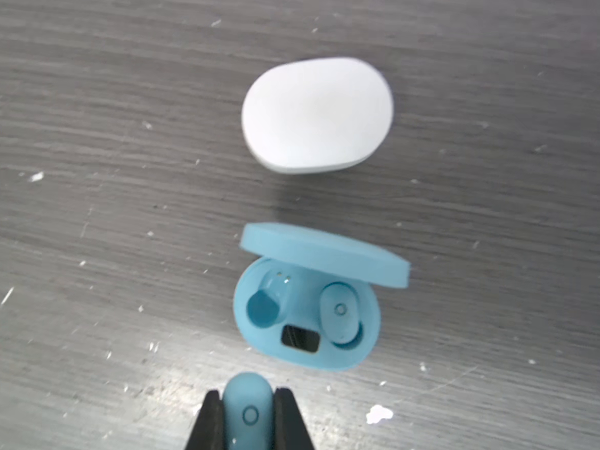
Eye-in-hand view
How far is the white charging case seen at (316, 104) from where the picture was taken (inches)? 5.3 inches.
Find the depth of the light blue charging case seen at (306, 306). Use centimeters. 14.0 centimeters.
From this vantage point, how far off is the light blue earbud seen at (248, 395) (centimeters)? 8.9 centimeters.
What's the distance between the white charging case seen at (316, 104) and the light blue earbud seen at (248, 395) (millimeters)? 99 millimeters.
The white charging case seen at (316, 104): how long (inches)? 2.3 inches.
